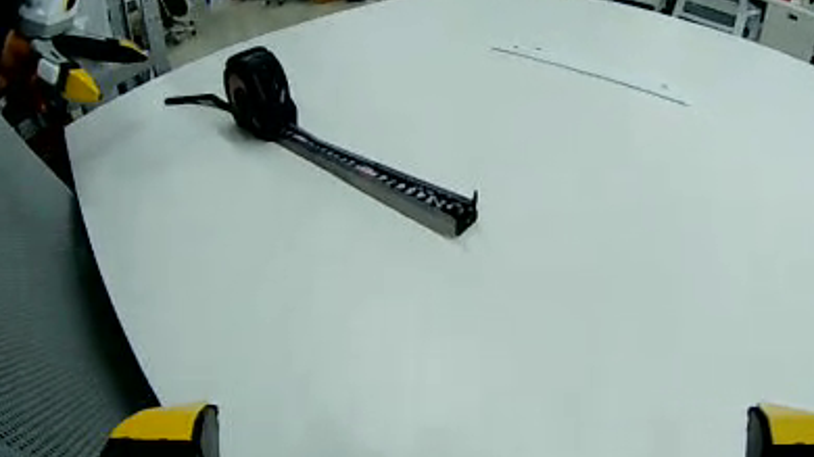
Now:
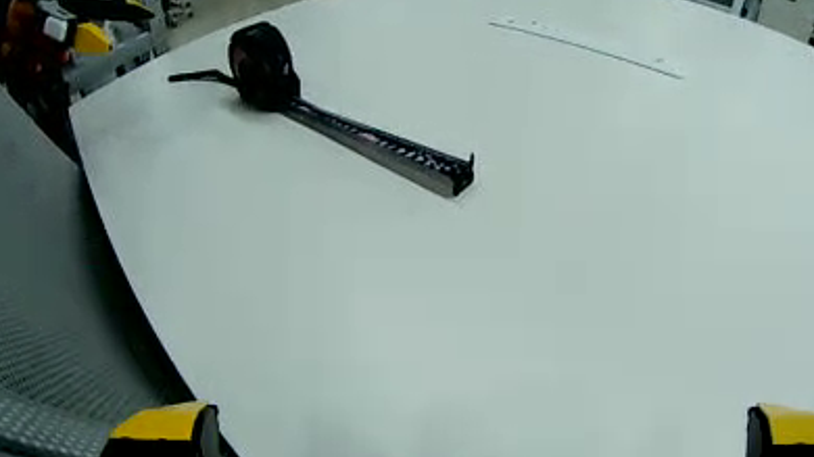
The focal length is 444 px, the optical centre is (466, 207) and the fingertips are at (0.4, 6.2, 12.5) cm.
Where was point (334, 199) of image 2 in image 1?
[331, 237]
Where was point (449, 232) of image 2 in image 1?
[450, 272]
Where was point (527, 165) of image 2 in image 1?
[531, 196]
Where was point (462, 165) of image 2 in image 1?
[465, 204]
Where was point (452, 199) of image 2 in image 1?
[454, 240]
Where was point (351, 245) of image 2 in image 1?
[348, 288]
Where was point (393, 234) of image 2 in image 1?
[392, 277]
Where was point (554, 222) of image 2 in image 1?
[560, 260]
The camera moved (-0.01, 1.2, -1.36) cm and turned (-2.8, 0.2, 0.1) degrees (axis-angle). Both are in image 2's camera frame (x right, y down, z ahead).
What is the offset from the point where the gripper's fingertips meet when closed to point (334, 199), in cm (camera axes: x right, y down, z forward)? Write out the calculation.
Match in image 1: (331, 237)
Lens distortion: small
Corrected for the turn = (331, 237) rotated by (2.8, -0.2, -0.1) degrees = (330, 216)
Disparity in y = 216 - 199 = 17 px
Pixels from centre = 216 - 207 = 9 px
Depth = (focal length · move down - pixels from centre · move ahead) / disparity = (444 · 1.2 - 9 · (-1.36)) / 17 = (532.8 - (-12.24)) / 17 = 545.04 / 17 = 32.1 cm
Right of the camera ≈ -9.8 cm
Down from the camera ≈ -0.6 cm
From the fingertips = (right, down, depth) - fingertips = (-9.8, -0.6, 32.1) - (0.4, 6.2, 12.5) = (-10.2, -6.8, 19.6) cm
Between the fingers? no
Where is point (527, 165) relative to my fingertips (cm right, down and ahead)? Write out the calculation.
Match in image 1: (531, 196)
Lens distortion: small
Corrected for the turn = (531, 196) rotated by (2.8, -0.2, -0.1) degrees = (530, 174)
Disparity in y = 174 - 165 = 9 px, too small to triangulate
Depth ≈ 36.1 cm
Right of the camera = (x - centre x) · depth / focal length = (527 - 466) · 36.1 / 444 = 5.0 cm
Down from the camera = (y - centre y) · depth / focal length = (165 - 207) · 36.1 / 444 = -3.4 cm
From the fingertips = (right, down, depth) - fingertips = (5.0, -3.4, 36.1) - (0.4, 6.2, 12.5) = (4.6, -9.6, 23.6) cm
Between the fingers? no
